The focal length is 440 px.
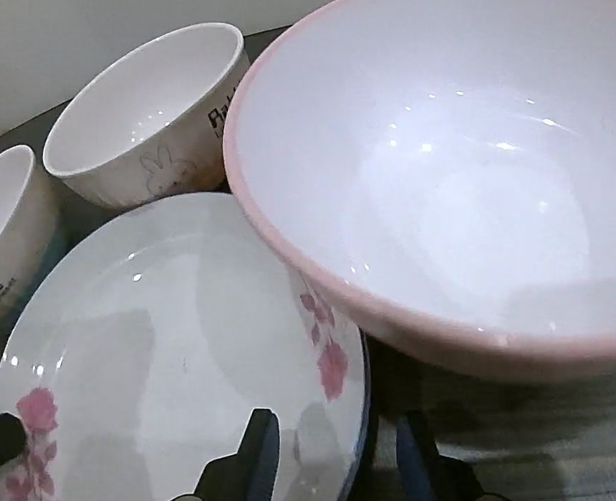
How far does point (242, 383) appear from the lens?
0.479 ft

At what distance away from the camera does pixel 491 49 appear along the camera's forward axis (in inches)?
5.63

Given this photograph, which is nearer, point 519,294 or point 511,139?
point 519,294

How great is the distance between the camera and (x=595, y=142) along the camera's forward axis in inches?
5.37

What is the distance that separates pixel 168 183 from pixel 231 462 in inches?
4.88

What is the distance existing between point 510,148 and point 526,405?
9.6 centimetres

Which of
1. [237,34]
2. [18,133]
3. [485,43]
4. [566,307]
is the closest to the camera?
[566,307]

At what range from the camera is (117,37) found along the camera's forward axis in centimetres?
32.2

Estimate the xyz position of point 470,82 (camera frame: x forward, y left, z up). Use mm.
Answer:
(152, -60, 66)

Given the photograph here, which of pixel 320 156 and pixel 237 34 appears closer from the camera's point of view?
pixel 320 156

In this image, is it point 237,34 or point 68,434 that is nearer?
point 68,434

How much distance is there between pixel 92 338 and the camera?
0.175m

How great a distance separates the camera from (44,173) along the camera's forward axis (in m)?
0.199

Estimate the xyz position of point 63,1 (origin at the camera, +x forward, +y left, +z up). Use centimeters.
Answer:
(28.9, 20.9, 21.9)

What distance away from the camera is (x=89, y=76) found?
13.93 inches

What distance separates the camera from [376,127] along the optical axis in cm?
15.3

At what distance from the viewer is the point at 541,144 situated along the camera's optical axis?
150 mm

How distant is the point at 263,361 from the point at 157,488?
6.1 cm

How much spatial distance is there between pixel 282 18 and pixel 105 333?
0.831ft

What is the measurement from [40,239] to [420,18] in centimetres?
19.3

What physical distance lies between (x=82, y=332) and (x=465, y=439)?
162mm

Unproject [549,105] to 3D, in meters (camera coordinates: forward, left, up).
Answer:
(0.145, -0.090, 0.059)

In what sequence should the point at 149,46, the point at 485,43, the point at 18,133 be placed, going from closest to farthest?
the point at 485,43
the point at 149,46
the point at 18,133
